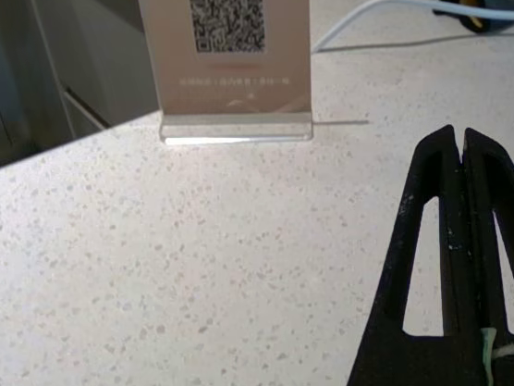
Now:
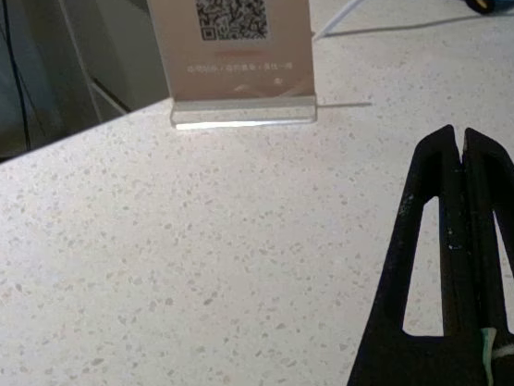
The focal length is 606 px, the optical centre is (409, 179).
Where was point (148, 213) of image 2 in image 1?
[137, 233]
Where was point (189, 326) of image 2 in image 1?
[182, 356]
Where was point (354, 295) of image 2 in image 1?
[358, 323]
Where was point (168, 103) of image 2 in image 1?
[157, 116]
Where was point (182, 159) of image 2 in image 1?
[172, 176]
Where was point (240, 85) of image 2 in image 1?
[234, 100]
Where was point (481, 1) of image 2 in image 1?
[475, 20]
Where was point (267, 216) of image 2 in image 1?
[264, 237]
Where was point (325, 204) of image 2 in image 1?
[325, 225]
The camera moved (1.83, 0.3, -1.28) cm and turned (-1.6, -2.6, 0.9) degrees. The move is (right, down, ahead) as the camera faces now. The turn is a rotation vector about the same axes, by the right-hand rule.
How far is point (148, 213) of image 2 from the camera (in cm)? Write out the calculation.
Same point in image 1: (137, 233)
Lens distortion: small
With the camera's turn undone = (137, 233) rotated by (1.6, 2.6, -0.9) degrees = (171, 219)
Shift in x = 171 - 148 = 23 px
Pixels from centre = 171 - 409 = -238 px
Depth = (focal length * move right - pixels from centre * move ahead) / shift = (606 * 1.83 - (-238) * (-1.28)) / 23 = (1108.98 - 304.64) / 23 = 804.34 / 23 = 35.0 cm
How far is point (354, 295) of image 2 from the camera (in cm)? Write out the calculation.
Same point in image 1: (358, 323)
Lens distortion: small
With the camera's turn undone = (358, 323) rotated by (1.6, 2.6, -0.9) degrees = (388, 305)
Shift in x = 388 - 354 = 34 px
Pixels from centre = 388 - 409 = -21 px
Depth = (focal length * move right - pixels from centre * move ahead) / shift = (606 * 1.83 - (-21) * (-1.28)) / 34 = (1108.98 - 26.88) / 34 = 1082.1 / 34 = 31.8 cm
